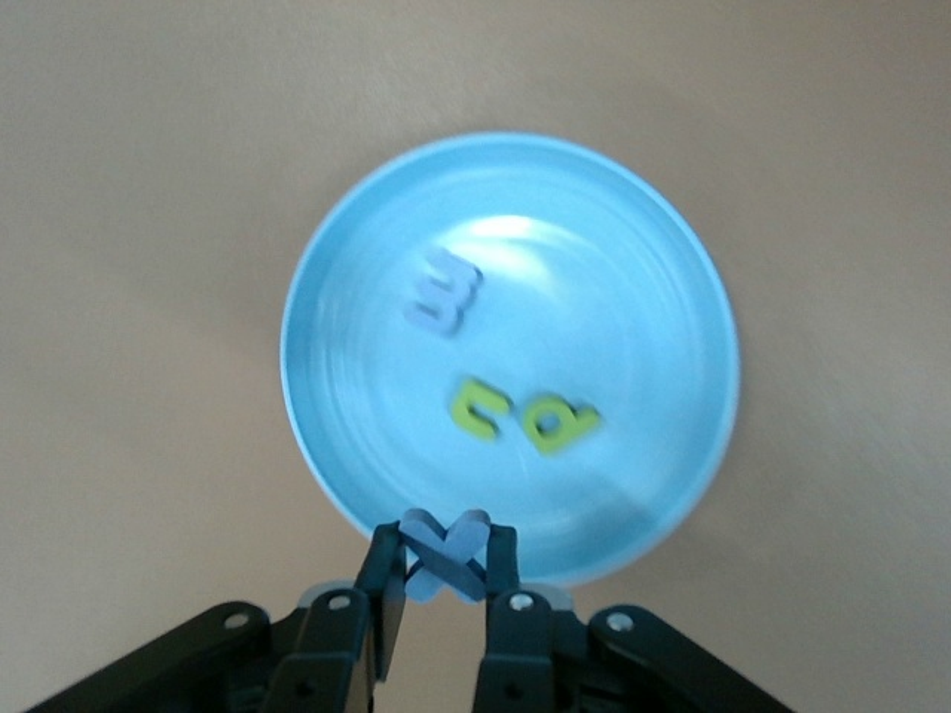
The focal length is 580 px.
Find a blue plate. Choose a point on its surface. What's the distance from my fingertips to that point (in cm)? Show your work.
Where the fingertips would meet: pixel (444, 580), depth: about 16.4 cm
Blue plate: pixel (510, 333), depth: about 26.5 cm
Forward = object depth - fingertip depth = 26.5 - 16.4 = 10.1 cm
Right of the fingertips: about 2.4 cm
Down from the fingertips: about -7.6 cm
Total distance = sqrt(forward^2 + right^2 + down^2) = sqrt(10.1^2 + 2.4^2 + (-7.6)^2) = 12.9 cm
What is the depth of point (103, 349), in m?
0.313
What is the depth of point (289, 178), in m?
0.277
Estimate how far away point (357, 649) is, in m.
0.097
